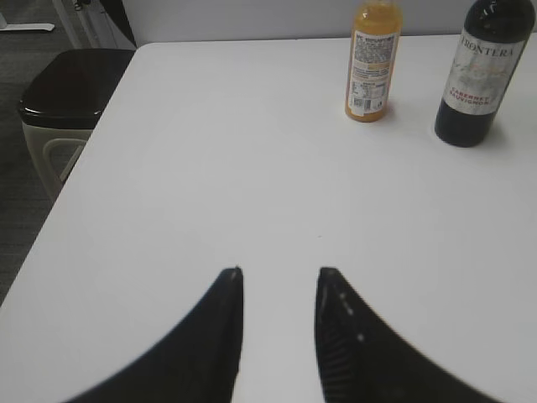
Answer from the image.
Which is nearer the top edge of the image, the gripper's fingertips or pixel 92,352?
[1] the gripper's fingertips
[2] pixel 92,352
[1] the gripper's fingertips
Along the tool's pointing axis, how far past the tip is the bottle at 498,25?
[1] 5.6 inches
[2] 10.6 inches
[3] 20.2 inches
[2] 10.6 inches
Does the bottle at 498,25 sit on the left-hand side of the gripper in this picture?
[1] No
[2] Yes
[1] No
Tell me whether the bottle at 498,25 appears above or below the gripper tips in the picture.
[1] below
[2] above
[2] above
